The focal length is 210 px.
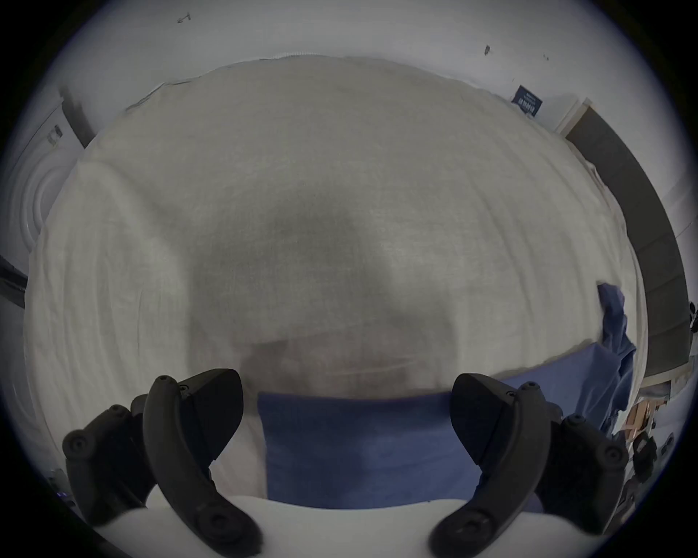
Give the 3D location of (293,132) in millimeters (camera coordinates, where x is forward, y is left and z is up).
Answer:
(152, 51, 134)

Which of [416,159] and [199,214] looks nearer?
[199,214]

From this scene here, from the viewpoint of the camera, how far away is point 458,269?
0.402 ft

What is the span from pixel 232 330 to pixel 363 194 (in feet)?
0.382

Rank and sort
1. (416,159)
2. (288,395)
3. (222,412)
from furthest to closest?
(416,159) > (288,395) > (222,412)

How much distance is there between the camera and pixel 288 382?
0.292 feet

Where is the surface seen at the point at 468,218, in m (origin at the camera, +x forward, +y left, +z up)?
(0.139, -0.093, 0.048)

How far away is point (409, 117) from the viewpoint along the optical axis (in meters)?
0.186

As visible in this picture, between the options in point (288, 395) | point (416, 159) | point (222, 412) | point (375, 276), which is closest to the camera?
point (222, 412)

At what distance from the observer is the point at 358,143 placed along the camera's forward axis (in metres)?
0.153

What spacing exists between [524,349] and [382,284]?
121 millimetres

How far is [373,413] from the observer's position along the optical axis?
88 millimetres

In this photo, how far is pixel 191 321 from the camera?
0.092 meters

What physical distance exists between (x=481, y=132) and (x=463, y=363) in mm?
310

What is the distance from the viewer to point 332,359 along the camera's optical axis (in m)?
0.097

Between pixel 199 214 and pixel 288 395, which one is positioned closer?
pixel 288 395

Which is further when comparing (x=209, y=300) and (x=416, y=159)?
(x=416, y=159)

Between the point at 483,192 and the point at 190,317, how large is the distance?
24.5 cm

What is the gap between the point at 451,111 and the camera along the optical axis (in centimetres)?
22.0

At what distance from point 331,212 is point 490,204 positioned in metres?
0.143

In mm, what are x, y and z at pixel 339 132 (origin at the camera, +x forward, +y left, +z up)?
(157, 10, 135)

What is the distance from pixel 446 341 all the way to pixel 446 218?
8.6 centimetres

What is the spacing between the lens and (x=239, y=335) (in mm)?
94
